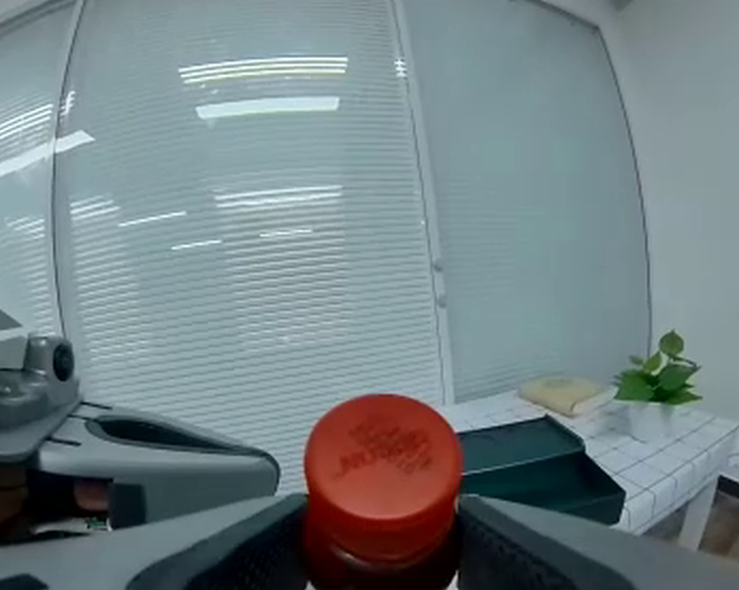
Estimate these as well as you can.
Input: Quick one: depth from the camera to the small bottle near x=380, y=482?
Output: Around 67mm.
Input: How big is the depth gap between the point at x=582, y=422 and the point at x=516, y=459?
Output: by 197mm
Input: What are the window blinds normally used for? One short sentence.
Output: They are used to block light and give privacy.
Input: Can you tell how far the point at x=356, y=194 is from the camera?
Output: 938mm.
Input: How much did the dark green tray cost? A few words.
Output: Can't tell from the photo.
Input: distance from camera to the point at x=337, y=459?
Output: Looks like 71mm.
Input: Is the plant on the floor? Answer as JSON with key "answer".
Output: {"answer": "no"}
